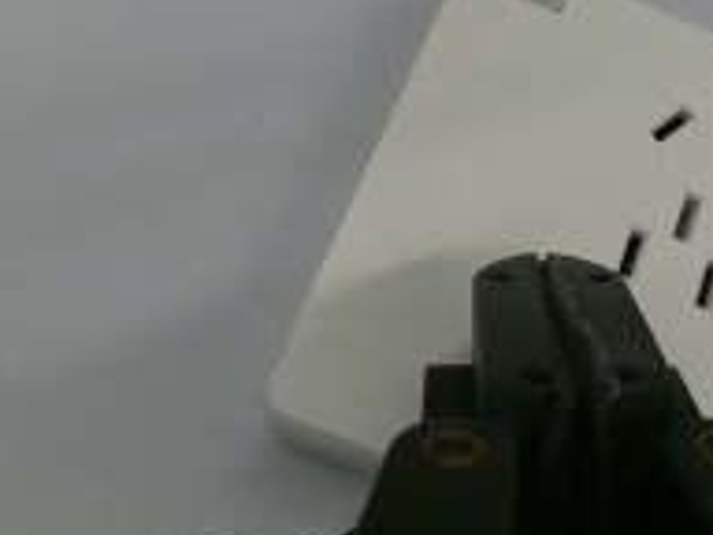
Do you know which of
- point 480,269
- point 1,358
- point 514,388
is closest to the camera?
point 514,388

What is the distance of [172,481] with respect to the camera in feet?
0.432

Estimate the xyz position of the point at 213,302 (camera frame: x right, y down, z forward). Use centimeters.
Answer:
(-2.3, 0.6, 14.1)

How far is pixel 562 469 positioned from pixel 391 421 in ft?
0.123

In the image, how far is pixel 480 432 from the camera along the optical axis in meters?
0.073

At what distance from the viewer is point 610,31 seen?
0.130 meters

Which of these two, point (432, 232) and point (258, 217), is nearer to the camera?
point (432, 232)

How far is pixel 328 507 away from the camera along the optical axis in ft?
0.425

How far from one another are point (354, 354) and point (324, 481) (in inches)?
1.12

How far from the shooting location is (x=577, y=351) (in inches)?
3.26

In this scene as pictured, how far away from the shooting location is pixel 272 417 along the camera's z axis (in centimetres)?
11.3

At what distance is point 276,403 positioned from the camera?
112 mm

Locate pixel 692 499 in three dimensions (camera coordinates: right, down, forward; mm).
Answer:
(28, 19, 63)

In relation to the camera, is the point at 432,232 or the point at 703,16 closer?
the point at 432,232

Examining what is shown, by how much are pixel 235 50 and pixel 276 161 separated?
0.024 meters

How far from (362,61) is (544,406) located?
9.7 cm

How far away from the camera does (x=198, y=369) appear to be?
0.451 ft

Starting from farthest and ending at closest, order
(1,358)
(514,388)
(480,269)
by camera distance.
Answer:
(1,358) > (480,269) > (514,388)

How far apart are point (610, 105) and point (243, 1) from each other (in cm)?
7.4

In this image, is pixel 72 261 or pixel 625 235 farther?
pixel 72 261

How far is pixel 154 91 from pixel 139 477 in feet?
0.225

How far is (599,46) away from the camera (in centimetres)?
13.0

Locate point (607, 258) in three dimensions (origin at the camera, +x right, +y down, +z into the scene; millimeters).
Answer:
(38, -1, 117)
